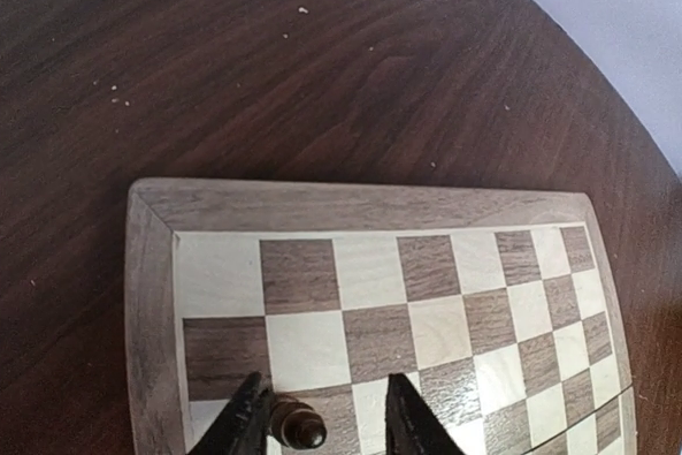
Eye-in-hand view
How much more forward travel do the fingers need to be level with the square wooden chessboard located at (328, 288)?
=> Roughly 5.7 centimeters.
